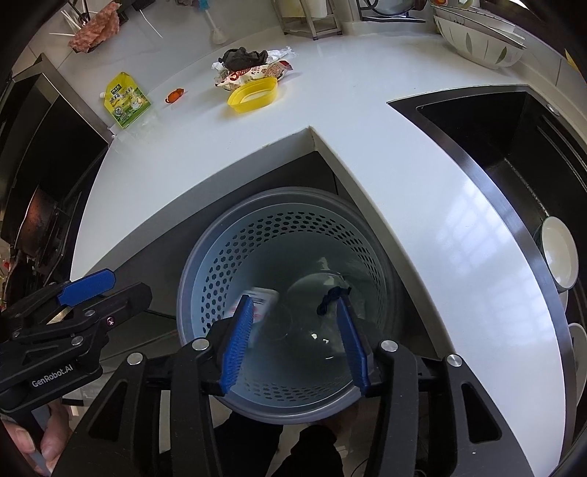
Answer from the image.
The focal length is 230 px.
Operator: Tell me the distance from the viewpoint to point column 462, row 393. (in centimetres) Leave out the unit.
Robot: 5.0
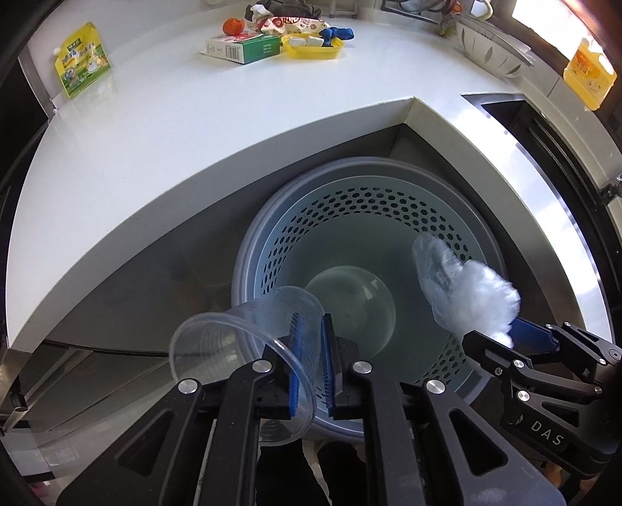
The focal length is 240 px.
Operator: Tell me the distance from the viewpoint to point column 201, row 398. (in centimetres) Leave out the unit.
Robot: 6.2
